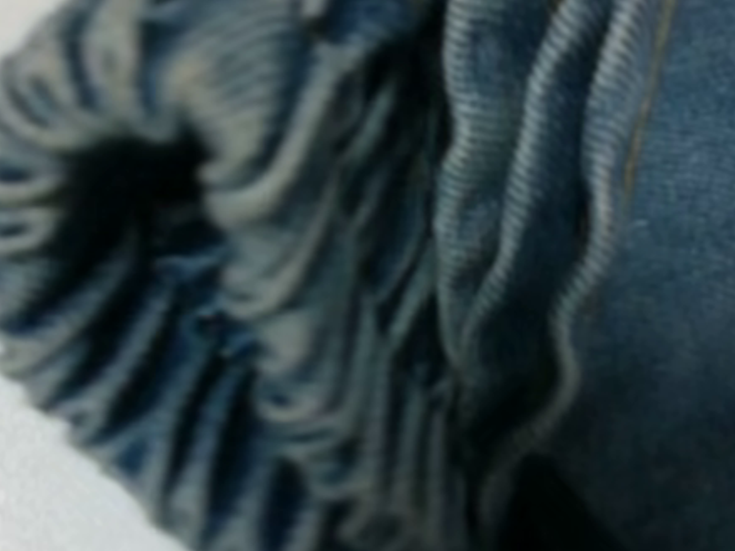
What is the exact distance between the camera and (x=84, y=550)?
0.124 metres

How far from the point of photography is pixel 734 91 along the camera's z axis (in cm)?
10.9

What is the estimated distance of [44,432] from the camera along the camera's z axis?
0.408 feet

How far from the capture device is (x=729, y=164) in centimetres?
11.0

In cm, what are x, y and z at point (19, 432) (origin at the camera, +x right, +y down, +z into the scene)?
(-4.2, 1.9, 12.3)

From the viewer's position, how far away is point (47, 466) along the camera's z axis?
12.4cm

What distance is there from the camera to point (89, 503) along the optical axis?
124 mm

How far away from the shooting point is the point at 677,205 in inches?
4.31

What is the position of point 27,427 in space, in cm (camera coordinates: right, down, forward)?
(-4.1, 1.8, 12.4)

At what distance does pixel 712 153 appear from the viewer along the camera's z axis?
0.359ft

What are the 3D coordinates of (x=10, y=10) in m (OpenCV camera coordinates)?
(-0.044, -0.033, 0.128)

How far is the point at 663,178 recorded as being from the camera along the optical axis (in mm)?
109
